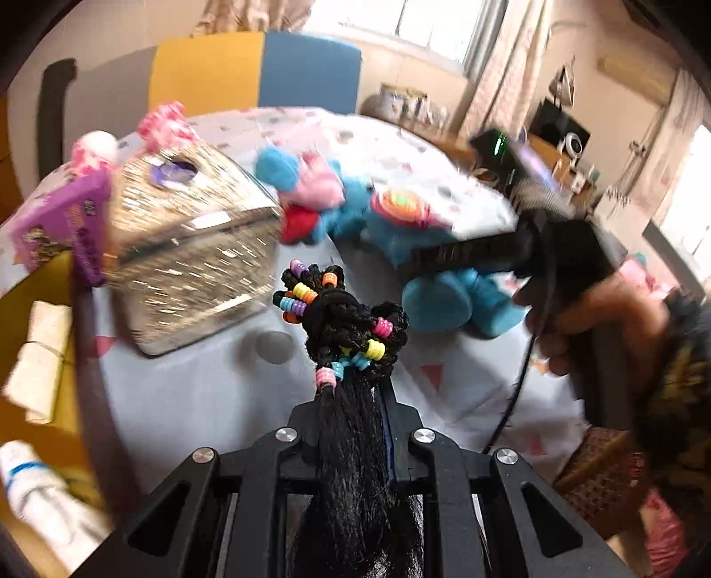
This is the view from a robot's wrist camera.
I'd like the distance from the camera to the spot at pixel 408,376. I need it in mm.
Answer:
approximately 207 millimeters
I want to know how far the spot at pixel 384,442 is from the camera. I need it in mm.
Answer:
approximately 85 millimeters
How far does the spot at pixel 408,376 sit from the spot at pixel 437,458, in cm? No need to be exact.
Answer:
approximately 14 centimeters
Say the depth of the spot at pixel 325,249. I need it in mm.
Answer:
approximately 294 millimeters
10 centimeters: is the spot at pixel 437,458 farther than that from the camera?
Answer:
nope
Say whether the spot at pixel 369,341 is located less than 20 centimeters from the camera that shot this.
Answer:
yep
